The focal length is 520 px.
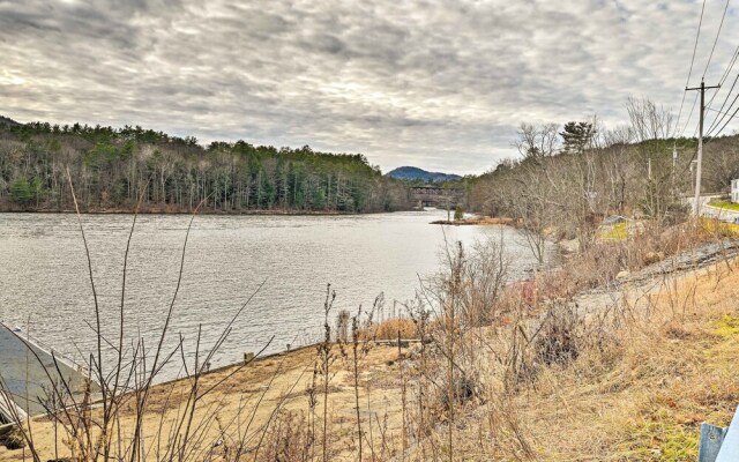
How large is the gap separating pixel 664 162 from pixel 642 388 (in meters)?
25.2

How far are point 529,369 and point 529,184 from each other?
31.1 metres

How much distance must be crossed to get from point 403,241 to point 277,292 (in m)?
29.1

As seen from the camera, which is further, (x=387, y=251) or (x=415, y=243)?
(x=415, y=243)

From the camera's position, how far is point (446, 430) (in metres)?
5.95

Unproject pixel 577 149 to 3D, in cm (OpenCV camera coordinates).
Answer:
(2279, -890, 5666)

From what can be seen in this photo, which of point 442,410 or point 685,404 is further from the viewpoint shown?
point 442,410

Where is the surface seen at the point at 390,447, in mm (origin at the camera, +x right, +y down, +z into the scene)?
(270, 2733, 6543)

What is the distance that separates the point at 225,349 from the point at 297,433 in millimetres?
10455

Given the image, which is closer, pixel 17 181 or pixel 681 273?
pixel 681 273

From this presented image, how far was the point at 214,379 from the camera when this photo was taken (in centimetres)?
1232

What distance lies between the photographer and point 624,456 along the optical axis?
13.6 ft

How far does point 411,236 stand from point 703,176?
157 feet

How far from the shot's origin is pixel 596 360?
22.4ft

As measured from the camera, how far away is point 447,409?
270 inches

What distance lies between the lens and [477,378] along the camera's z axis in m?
6.48

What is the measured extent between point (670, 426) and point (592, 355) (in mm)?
2537

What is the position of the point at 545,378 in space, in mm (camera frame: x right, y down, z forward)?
(2182, 1824, 6422)

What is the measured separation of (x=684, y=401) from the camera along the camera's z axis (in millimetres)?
4891

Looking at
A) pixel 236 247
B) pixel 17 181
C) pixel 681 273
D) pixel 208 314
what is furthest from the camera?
pixel 17 181

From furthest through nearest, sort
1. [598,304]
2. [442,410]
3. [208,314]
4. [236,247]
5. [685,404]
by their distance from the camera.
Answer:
1. [236,247]
2. [208,314]
3. [598,304]
4. [442,410]
5. [685,404]

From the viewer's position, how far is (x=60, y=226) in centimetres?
5253

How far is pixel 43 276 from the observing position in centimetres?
2512
